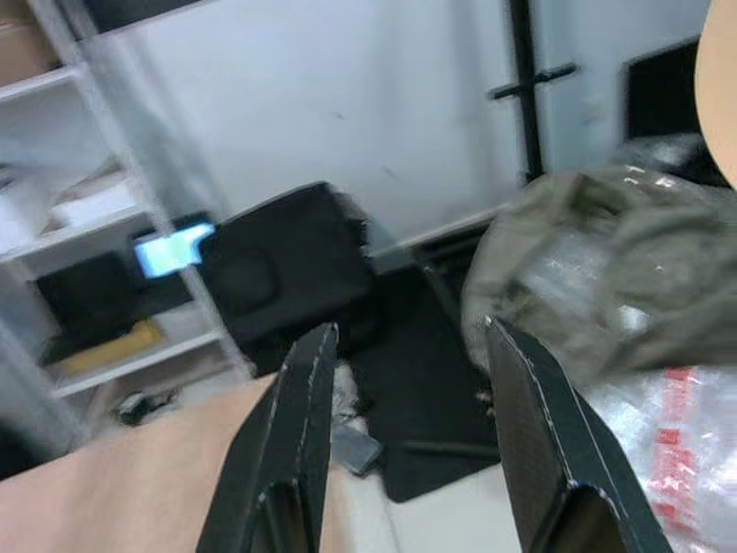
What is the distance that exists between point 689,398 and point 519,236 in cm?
40.8

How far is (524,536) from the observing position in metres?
0.11

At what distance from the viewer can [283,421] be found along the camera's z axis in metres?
0.07

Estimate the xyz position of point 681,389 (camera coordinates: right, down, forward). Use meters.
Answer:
(0.508, 0.191, 0.756)

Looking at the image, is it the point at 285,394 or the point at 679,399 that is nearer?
the point at 285,394

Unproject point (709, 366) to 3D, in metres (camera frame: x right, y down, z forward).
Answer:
(0.562, 0.156, 0.766)

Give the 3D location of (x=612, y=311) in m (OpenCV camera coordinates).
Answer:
(0.407, 0.065, 0.783)

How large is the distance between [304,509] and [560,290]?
2.873 ft

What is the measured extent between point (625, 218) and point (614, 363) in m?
0.31

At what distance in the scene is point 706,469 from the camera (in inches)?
25.66

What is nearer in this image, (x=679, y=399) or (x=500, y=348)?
(x=500, y=348)

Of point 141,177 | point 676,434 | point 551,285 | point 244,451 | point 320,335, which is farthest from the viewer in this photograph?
point 141,177

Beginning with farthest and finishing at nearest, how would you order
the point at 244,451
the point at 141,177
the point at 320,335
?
the point at 141,177 > the point at 320,335 > the point at 244,451

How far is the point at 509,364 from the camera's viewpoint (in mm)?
92

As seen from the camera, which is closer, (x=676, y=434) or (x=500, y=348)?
(x=500, y=348)

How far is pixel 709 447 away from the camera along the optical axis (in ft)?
2.18

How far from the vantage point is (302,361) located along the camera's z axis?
89 millimetres

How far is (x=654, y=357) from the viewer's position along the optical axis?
775 millimetres

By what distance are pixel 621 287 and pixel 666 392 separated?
18.6 cm

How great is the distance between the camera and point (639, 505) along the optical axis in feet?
0.20

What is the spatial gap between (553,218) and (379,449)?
2.160 ft

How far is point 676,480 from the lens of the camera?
2.183 ft

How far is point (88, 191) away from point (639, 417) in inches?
53.62
